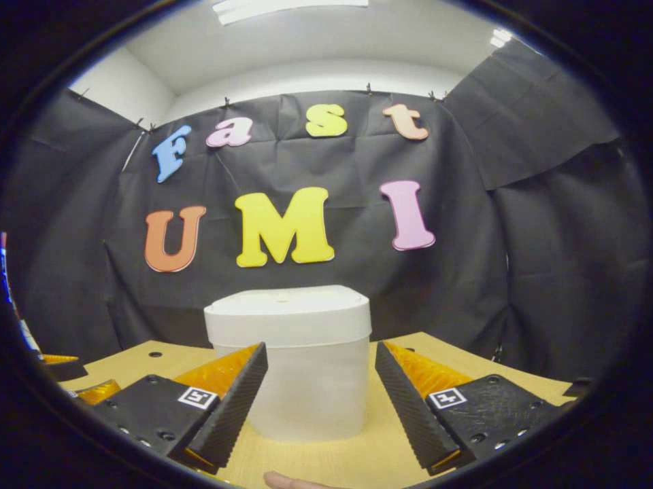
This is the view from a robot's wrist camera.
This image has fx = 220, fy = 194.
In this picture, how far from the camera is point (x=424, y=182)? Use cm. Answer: 77.7 cm
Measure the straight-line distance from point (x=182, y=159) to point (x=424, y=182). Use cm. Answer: 108.9 cm
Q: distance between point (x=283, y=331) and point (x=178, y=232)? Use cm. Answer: 77.8 cm
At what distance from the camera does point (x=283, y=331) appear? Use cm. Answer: 19.7 cm
